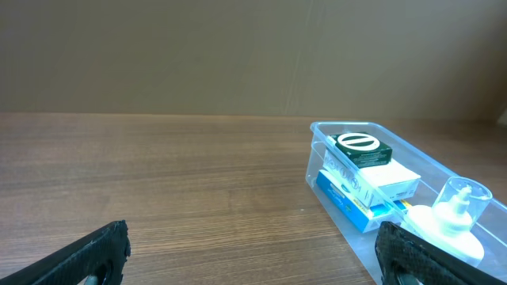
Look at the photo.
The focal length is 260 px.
Question: How far ahead of your fingertips is the small white bottle at pixel x=442, y=222, counting only the way the gripper faces in cm?
Answer: 9.5

Question: Is the container at pixel x=488, y=229 on the left or right of the gripper as seen in the photo?
Answer: right

Question: Q: how far are the fingertips from the green Zam-Buk box at pixel x=368, y=153 in cm?
Answer: 28.9

Question: How far ahead along the tool axis is the container at pixel x=488, y=229 from the TCP in cm?
Answer: 13.3

